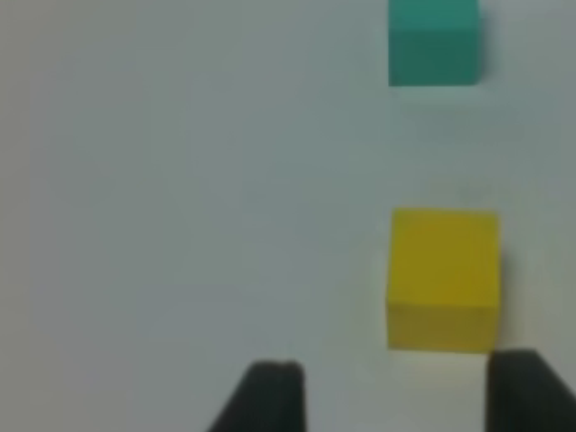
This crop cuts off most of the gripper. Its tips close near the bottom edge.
1. How far apart are the fingertips and the teal cube at (432, 24)?
A. 31cm B. 52cm C. 88cm D. 150cm
A
2. What's the left-right separation from the fingertips to the yellow cube at (444, 278)?
A. right: 3cm B. left: 3cm
A
3. 40cm forward along the gripper axis — would that still leave it short of the yellow cube at (444, 278)?
A. No B. Yes
A
